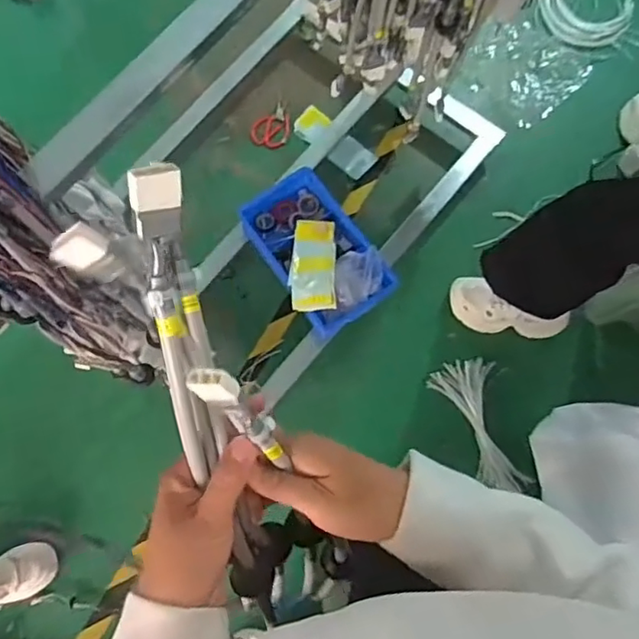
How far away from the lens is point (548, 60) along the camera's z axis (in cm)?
168.4

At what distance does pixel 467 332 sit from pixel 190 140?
831 millimetres

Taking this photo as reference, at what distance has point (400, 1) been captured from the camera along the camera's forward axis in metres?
0.786

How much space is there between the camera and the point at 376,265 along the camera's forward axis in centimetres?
129.1

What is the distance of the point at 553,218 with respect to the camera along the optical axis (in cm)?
122.9

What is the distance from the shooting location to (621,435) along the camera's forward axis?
1.158 meters

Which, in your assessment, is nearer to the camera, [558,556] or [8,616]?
[558,556]

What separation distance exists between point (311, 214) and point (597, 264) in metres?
0.609

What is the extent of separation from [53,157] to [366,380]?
835 millimetres

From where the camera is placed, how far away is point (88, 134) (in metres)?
0.706

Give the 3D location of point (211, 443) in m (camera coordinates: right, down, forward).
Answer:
(-0.069, 0.077, 0.364)

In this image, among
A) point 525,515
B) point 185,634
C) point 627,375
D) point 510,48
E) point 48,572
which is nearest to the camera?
point 185,634

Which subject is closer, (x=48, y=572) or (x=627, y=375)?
(x=48, y=572)

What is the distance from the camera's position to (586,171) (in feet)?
5.122

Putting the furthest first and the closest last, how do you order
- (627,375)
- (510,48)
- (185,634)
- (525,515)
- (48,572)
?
(510,48) > (627,375) > (48,572) > (525,515) > (185,634)

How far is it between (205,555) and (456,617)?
14.1cm

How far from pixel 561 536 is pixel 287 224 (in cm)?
109.2

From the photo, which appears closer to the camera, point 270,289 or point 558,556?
point 558,556

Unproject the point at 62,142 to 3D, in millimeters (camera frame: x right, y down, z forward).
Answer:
(-316, -216, 695)

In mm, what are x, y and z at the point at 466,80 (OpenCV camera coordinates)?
(393, -655, 1667)

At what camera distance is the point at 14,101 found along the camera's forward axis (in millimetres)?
1871

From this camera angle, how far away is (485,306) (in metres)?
1.409

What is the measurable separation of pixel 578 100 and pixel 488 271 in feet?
2.039
